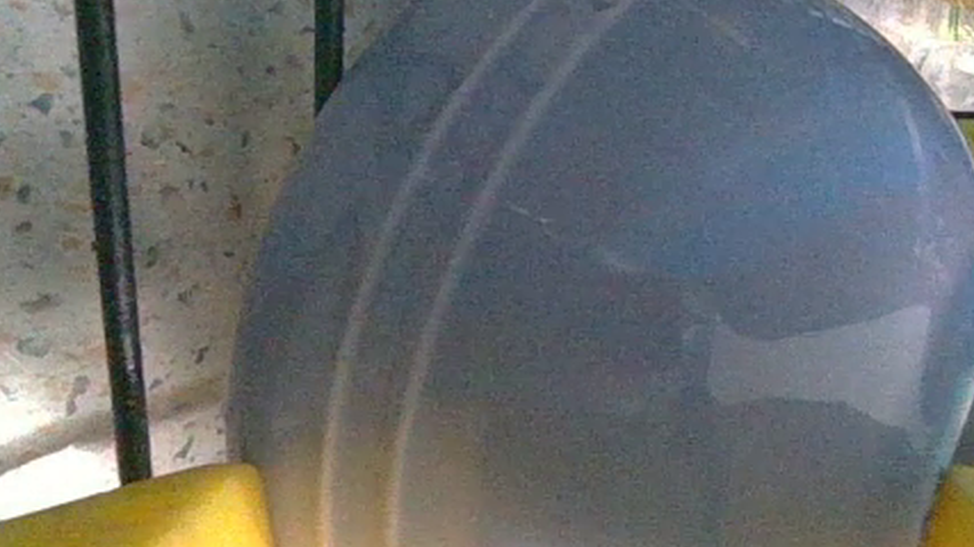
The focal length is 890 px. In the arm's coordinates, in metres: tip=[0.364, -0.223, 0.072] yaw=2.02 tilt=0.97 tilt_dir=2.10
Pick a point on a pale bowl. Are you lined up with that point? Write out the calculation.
Pale bowl: pixel (614, 329)
Where the gripper would land if it went straight down: (582, 516)
Gap right in the image ≈ -0.002 m
Gap up in the image ≈ 0.025 m
Image right, in the arm's axes = (cos(yaw), sin(yaw)) = (cos(2.02), sin(2.02)) = (-0.434, 0.901)
Image up, in the arm's axes = (-sin(yaw), cos(yaw)) = (-0.901, -0.434)
Move = gap right × image right + gap up × image up = -0.002 × (-0.434, 0.901) + 0.025 × (-0.901, -0.434) = (-0.022, -0.013) m
Goal = tip + move = (0.364, -0.223) + (-0.022, -0.013) = (0.342, -0.236) m
Length of the move = √((-0.022)² + (-0.013)²) = 0.026 m
Lined up (within 0.02 m)? 0.026 ≥ 0.02, so no
